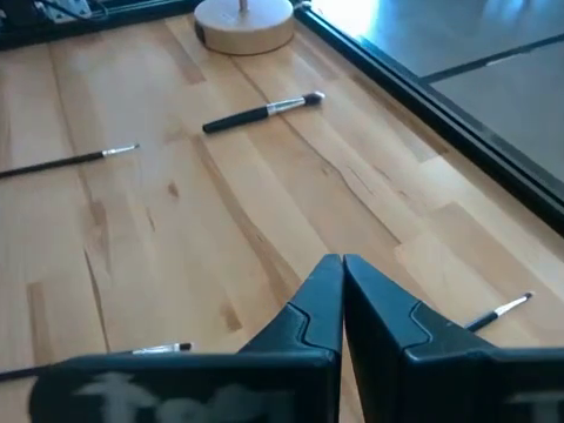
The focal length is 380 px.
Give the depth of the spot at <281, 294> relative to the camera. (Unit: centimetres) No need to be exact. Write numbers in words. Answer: twenty-nine centimetres
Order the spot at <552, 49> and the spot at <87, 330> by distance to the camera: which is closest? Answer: the spot at <87, 330>
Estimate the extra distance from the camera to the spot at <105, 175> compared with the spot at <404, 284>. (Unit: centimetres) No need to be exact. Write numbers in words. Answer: ten centimetres
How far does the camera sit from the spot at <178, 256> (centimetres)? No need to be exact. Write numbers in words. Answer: thirty-one centimetres
